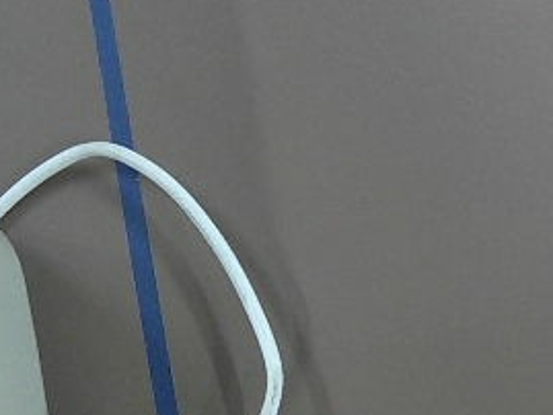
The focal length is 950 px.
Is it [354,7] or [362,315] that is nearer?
[362,315]

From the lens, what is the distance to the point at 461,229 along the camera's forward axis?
1.531 ft

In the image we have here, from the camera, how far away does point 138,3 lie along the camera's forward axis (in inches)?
19.34

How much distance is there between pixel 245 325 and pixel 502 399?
0.128m

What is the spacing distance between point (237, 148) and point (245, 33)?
60 mm

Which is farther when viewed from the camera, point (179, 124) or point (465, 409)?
point (179, 124)

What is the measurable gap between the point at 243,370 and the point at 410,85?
0.542 feet

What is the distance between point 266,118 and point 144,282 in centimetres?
10.1

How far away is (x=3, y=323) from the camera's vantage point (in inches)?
14.83

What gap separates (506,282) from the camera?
1.512 feet

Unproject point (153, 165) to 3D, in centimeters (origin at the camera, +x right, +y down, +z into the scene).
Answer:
(-5.9, -2.0, 46.0)

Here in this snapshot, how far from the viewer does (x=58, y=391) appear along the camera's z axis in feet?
1.460

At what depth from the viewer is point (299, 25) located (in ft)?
1.608

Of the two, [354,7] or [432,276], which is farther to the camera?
[354,7]

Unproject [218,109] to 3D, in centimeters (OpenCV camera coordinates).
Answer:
(-2.8, -4.8, 47.9)

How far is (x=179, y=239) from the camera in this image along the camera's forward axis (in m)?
0.463

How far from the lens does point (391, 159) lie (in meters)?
0.474

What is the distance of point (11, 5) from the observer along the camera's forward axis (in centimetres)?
49.0

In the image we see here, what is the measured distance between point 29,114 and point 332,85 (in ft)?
0.490

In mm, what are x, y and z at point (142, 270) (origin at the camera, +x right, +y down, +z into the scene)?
(-64, 30, 459)

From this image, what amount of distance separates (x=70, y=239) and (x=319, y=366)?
13.4 cm
